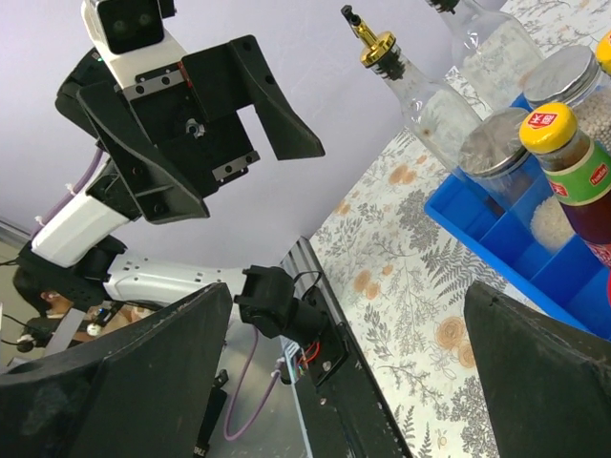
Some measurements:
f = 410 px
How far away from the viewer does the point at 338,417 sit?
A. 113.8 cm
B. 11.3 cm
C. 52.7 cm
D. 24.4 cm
C.
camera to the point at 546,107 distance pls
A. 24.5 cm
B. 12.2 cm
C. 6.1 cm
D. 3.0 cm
A.
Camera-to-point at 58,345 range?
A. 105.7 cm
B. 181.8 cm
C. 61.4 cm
C.
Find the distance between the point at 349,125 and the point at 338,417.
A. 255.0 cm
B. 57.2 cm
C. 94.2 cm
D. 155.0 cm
B.
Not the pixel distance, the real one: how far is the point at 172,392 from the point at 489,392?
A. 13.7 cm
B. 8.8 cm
B.
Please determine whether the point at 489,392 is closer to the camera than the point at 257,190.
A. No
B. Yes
B.
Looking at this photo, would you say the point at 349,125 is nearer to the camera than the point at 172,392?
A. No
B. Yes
A.
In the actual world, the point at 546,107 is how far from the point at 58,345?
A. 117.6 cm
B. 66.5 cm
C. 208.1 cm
B.
